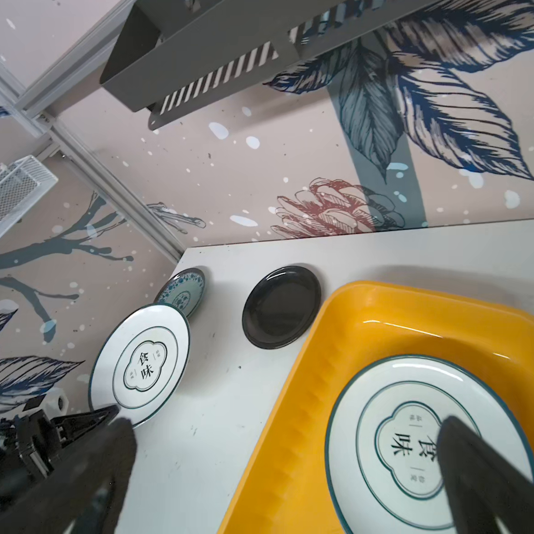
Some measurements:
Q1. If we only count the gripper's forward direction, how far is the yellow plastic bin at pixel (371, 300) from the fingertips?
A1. 11.0 in

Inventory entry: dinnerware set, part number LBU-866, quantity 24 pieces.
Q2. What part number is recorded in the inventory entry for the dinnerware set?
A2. The recorded part number is LBU-866.

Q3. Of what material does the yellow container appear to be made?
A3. Apparently plastic

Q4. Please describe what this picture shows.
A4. The picture shows several plates on a white surface, one of them inside a yellow container, with dark gripper fingers in the foreground and a wall decorated with leaves, branches and a flower behind.

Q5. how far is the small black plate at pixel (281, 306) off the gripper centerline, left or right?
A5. left by 0.4 in

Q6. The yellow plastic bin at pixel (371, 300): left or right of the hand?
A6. right

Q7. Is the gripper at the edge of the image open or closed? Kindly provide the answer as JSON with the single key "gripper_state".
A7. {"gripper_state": "open"}

